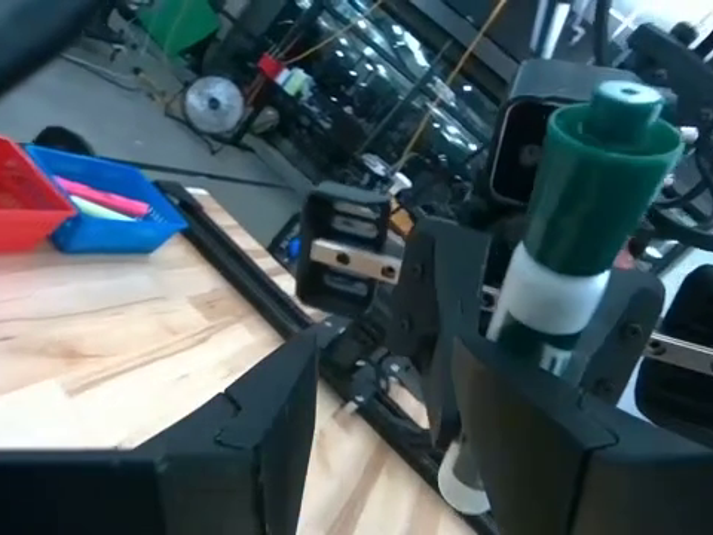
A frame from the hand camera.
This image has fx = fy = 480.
The distance between the lens and the green cap at pixel (618,135) is 7 centimetres.
In this image, the depth of the point at (473,302) is roughly 16 centimetres.
The distance from the point at (366,101) to the green cap at pixel (618,135) is 454 centimetres.
The z-distance from the camera to the point at (632,269) is 16 centimetres.
Depth-wise, of the point at (366,101) and the point at (511,321), the nearer is the point at (511,321).
Measured from the camera, the point at (37,278) sits behind the point at (275,401) by 35 centimetres.
